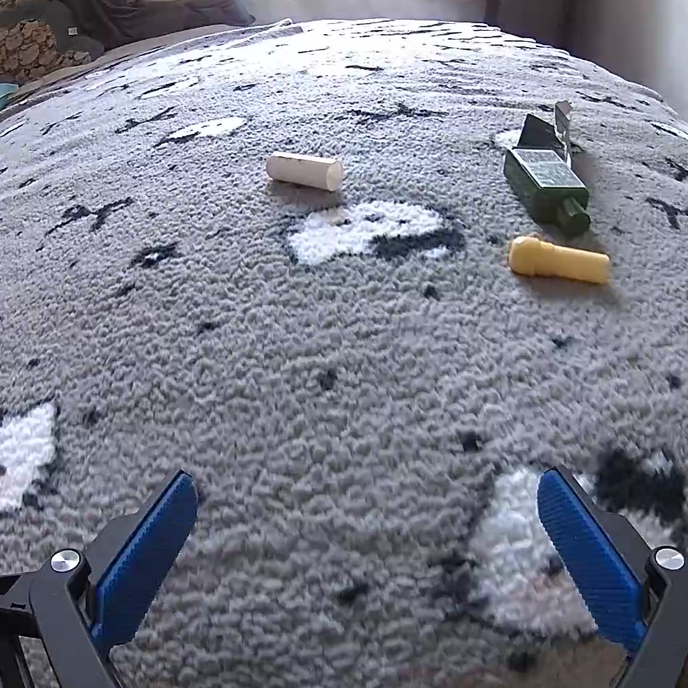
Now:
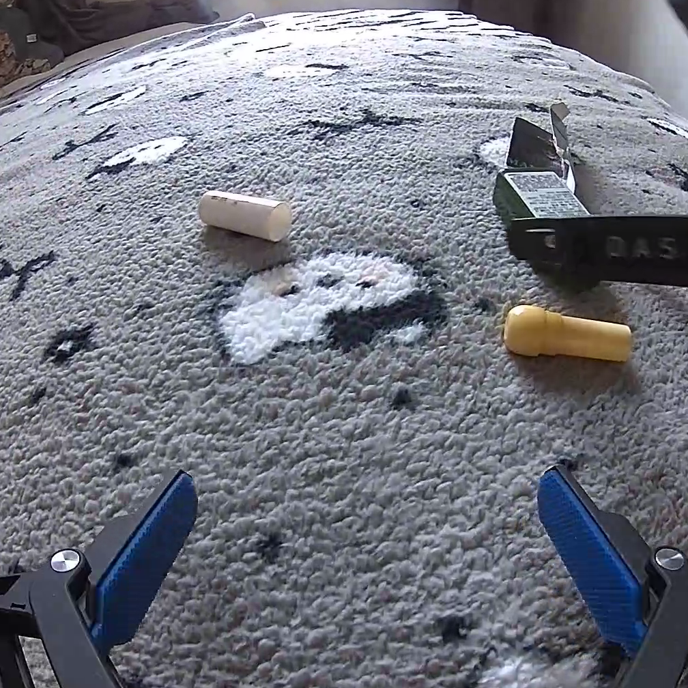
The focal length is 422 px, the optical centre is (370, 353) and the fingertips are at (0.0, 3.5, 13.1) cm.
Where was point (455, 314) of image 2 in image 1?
[471, 244]
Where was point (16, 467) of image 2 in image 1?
[102, 340]
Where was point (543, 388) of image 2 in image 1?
[539, 295]
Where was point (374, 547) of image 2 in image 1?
[409, 382]
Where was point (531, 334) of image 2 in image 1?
[530, 255]
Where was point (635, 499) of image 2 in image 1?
[614, 370]
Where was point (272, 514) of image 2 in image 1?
[331, 356]
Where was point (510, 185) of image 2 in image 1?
[516, 159]
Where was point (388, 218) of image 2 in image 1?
[419, 180]
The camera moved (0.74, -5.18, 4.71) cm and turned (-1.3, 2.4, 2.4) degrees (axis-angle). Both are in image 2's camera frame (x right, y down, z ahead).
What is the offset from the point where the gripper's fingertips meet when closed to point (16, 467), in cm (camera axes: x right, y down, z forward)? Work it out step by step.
In image 1: (102, 340)
Lens distortion: too large to triangulate
Depth: about 12.3 cm
Right of the camera: about -14.6 cm
Down from the camera: about 4.7 cm
From the fingertips = (right, down, depth) - fingertips = (-14.6, 4.7, 12.3) - (0.0, 3.5, 13.1) = (-14.6, 1.2, -0.8) cm
Between the fingers? no
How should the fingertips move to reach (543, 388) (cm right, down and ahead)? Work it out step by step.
In image 1: (539, 295)
Lens distortion: too large to triangulate
Depth: about 15.6 cm
Right of the camera: about 6.8 cm
Down from the camera: about 1.4 cm
From the fingertips = (right, down, depth) - fingertips = (6.8, 1.4, 15.6) - (0.0, 3.5, 13.1) = (6.8, -2.1, 2.5) cm
Between the fingers? no
